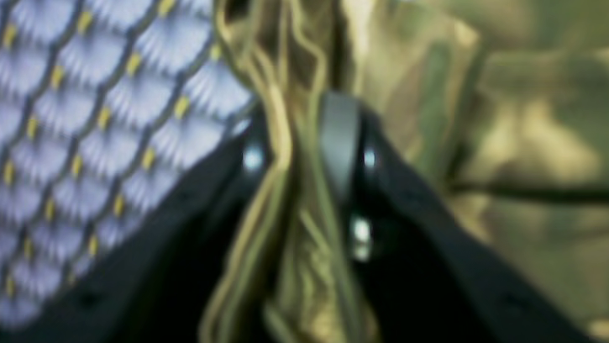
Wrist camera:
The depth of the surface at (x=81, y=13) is 18.7 cm.
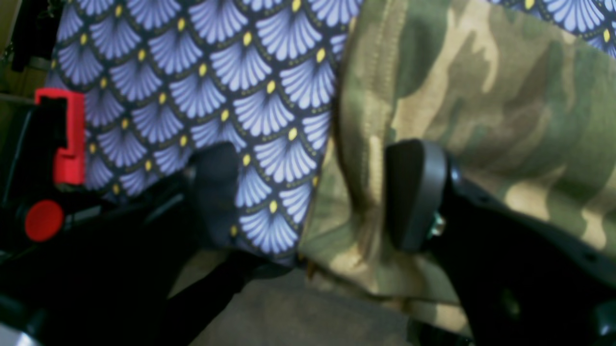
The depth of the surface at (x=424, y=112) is 10.5 cm.
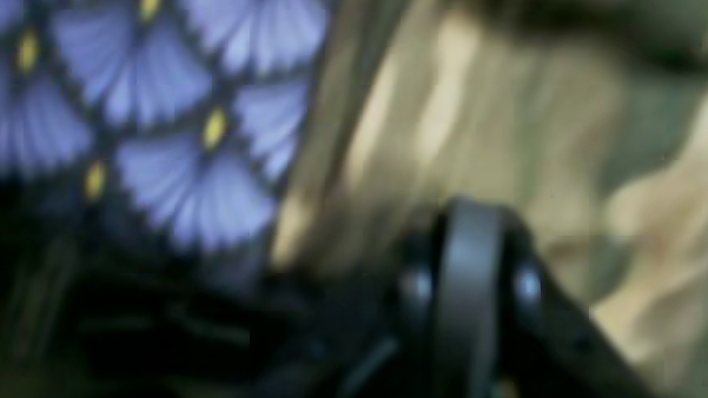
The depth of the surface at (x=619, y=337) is 12.2 cm.
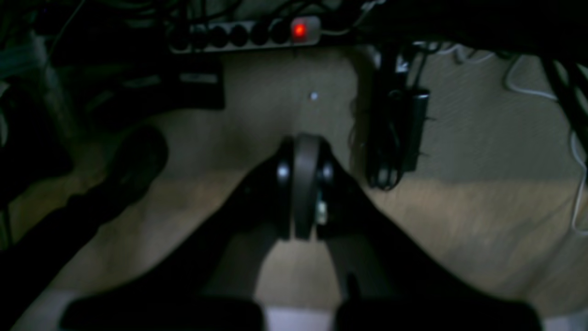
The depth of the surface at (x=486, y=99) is 18.6 cm.
